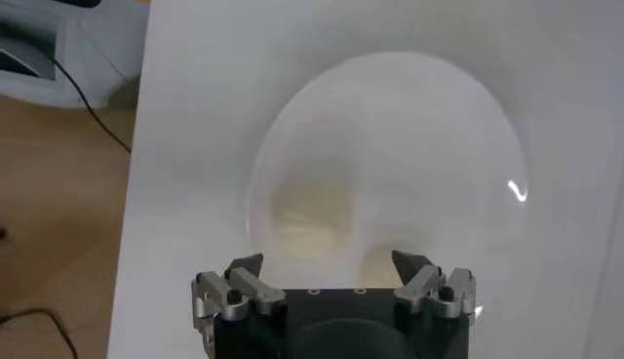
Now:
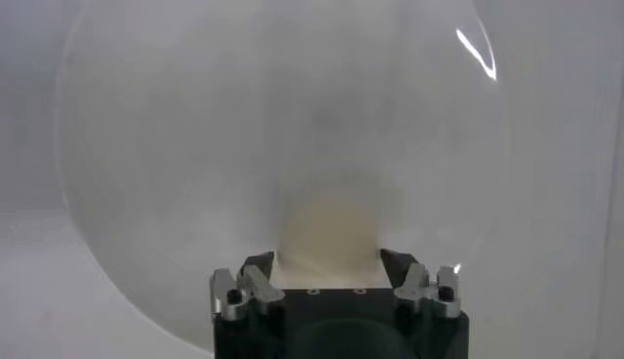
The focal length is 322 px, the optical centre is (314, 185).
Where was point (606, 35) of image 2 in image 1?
[608, 159]
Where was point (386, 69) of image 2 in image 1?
[449, 166]
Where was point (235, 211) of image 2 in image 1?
[336, 246]
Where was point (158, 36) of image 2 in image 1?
[315, 130]
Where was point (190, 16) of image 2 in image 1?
[335, 120]
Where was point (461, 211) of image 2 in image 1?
[486, 271]
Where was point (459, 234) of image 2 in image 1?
[482, 287]
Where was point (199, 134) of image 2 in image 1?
[324, 192]
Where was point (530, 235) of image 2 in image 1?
[534, 297]
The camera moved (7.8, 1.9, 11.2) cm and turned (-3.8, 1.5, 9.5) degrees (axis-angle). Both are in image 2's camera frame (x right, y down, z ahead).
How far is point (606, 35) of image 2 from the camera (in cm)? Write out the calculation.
Match in image 1: (608, 159)
Lens distortion: small
Without the rotation = (608, 159) rotated by (3.8, -1.5, -9.5) degrees = (587, 91)
Disparity in y = 91 - 35 = 56 px
Pixels from centre = 91 - 185 = -94 px
Depth = (focal length * move down - pixels from centre * move ahead) / disparity = (322 * 1.9 - (-94) * 11.2) / 56 = (611.8 - (-1052.8)) / 56 = 1664.6 / 56 = 29.7 cm
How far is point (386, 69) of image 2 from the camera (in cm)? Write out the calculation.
Match in image 1: (449, 166)
Lens distortion: small
Without the rotation = (449, 166) rotated by (3.8, -1.5, -9.5) degrees = (434, 124)
Disparity in y = 124 - 69 = 55 px
Pixels from centre = 124 - 185 = -61 px
Depth = (focal length * move down - pixels from centre * move ahead) / disparity = (322 * 1.9 - (-61) * 11.2) / 55 = (611.8 - (-683.2)) / 55 = 1295 / 55 = 23.5 cm
